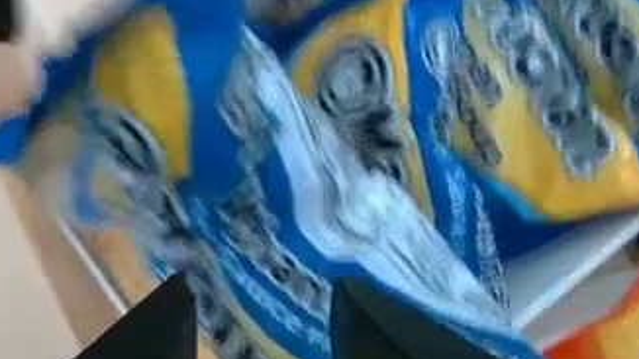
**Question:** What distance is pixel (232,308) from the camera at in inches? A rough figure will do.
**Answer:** 6 inches

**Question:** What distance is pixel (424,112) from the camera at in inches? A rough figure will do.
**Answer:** 8 inches

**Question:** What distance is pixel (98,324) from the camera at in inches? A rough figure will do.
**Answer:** 9 inches

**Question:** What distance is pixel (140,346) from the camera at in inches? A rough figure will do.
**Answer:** 3 inches

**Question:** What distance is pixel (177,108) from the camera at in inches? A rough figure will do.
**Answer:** 6 inches

